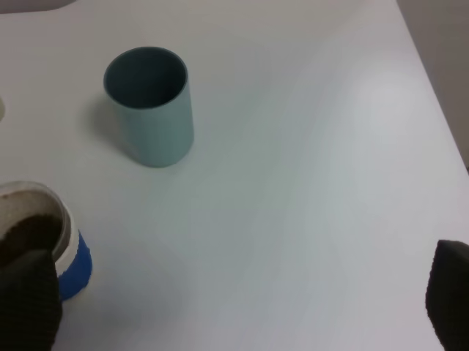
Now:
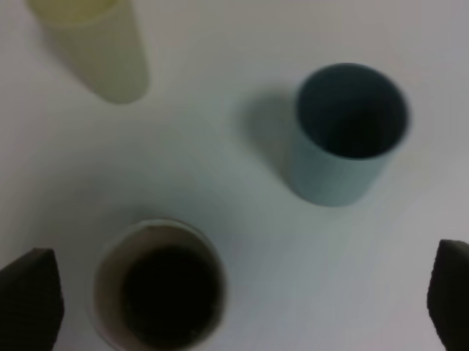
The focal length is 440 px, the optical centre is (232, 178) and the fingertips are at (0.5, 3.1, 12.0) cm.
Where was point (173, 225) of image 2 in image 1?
[23, 188]
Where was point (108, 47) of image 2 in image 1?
out of view
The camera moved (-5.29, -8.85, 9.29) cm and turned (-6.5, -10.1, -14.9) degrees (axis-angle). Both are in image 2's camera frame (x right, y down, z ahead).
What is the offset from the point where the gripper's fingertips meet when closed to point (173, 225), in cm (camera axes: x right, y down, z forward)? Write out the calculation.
Same point in image 1: (23, 188)
Lens distortion: small
Corrected for the turn = (23, 188) rotated by (6.5, 10.1, 14.9) degrees = (120, 98)
Shift in y = 98 - 225 = -127 px
Pixels from centre = 98 - 178 = -80 px
Depth = (focal length · move down - pixels from centre · move ahead) / shift = (440 · (-8.85) - (-80) · 9.29) / (-127) = (-3894 - (-743.2)) / (-127) = -3150.8 / (-127) = 24.8 cm
Right of the camera = (x - centre x) · depth / focal length = (173 - 232) · 24.8 / 440 = -3.3 cm
Down from the camera = (y - centre y) · depth / focal length = (225 - 178) · 24.8 / 440 = 2.6 cm
From the fingertips = (right, down, depth) - fingertips = (-3.3, 2.6, 24.8) - (0.5, 3.1, 12.0) = (-3.8, -0.5, 12.8) cm
Would closing now pinch that exact spot? no
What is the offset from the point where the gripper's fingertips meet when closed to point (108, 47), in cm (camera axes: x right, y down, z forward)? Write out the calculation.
Same point in image 1: out of view, so can't triangulate
Depth ≈ 30.8 cm
Right of the camera = (x - centre x) · depth / focal length = (108 - 232) · 30.8 / 440 = -8.7 cm
Down from the camera = (y - centre y) · depth / focal length = (47 - 178) · 30.8 / 440 = -9.2 cm
From the fingertips = (right, down, depth) - fingertips = (-8.7, -9.2, 30.8) - (0.5, 3.1, 12.0) = (-9.2, -12.3, 18.8) cm
Would closing now pinch that exact spot? no
